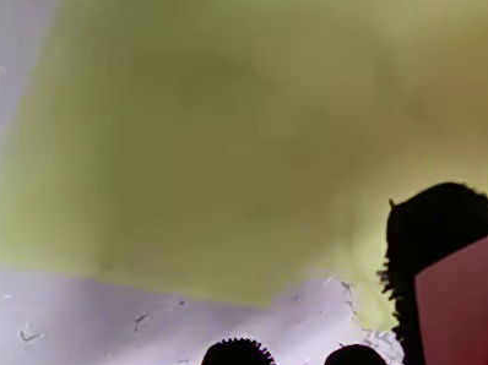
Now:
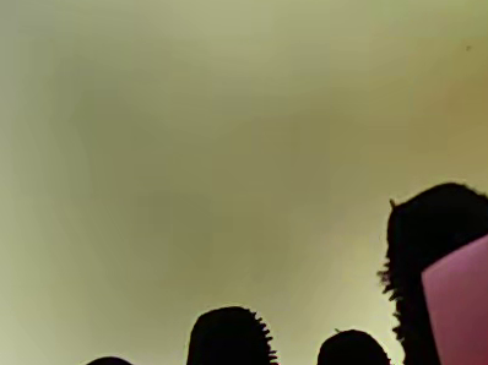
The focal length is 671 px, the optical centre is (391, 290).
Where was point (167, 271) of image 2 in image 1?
[214, 152]
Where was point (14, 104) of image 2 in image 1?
out of view
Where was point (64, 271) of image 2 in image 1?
[106, 144]
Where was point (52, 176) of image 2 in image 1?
[95, 36]
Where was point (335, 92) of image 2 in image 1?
out of view
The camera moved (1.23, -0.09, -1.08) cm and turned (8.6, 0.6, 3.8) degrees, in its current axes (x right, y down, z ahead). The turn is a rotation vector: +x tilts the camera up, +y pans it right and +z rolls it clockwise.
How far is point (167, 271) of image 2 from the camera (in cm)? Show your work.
Match in image 1: (214, 152)
Lens distortion: small
Without the rotation = (214, 152) rotated by (-8.6, -0.6, -3.8) degrees = (204, 266)
Parallax in x = 204 - 167 = 37 px
Pixels from centre = 204 - 391 = -187 px
Depth = (focal length × move right - pixels from centre × move ahead) / parallax = (671 × 1.23 - (-187) × (-1.08)) / 37 = (825.33 - 201.96) / 37 = 623.37 / 37 = 16.8 cm
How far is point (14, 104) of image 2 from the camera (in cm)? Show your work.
Match in image 1: out of view, so can't triangulate
Depth by eye ≈ 13.6 cm
